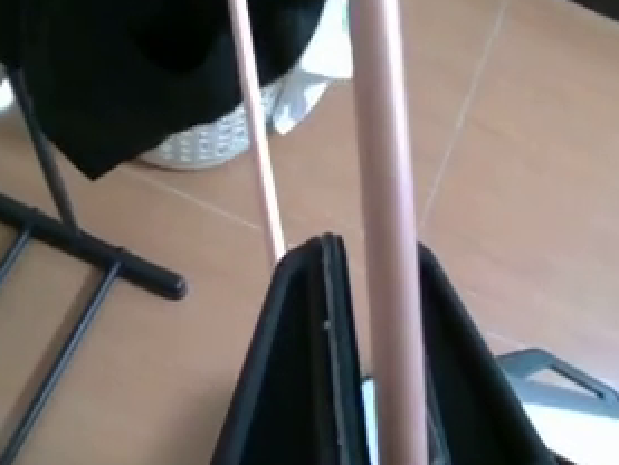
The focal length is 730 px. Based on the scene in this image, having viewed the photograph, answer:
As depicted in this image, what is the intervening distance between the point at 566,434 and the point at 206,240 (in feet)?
2.249

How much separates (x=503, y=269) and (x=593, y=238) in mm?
194

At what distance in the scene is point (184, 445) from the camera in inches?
45.86

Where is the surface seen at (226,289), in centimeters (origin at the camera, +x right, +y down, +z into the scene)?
(-14.5, 10.0, 128.1)

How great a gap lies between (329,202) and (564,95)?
556 mm

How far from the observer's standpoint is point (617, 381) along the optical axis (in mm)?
1273

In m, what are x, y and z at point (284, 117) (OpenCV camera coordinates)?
(-0.045, -0.205, 1.335)

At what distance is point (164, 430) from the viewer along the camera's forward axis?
117.0cm

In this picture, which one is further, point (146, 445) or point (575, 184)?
point (575, 184)

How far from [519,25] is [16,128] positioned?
1.042 meters

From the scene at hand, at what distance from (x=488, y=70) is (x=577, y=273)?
46.6cm

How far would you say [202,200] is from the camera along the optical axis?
4.412 feet

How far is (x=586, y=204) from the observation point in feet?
4.672

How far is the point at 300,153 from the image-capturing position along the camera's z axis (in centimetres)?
141.4

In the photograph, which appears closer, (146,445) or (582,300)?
(146,445)

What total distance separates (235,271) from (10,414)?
44.0 centimetres

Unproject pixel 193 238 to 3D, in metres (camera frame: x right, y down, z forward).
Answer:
(-0.208, 0.011, 1.313)

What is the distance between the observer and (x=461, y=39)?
1.572m

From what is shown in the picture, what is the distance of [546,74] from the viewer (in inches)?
61.06

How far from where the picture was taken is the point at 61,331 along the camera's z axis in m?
1.212
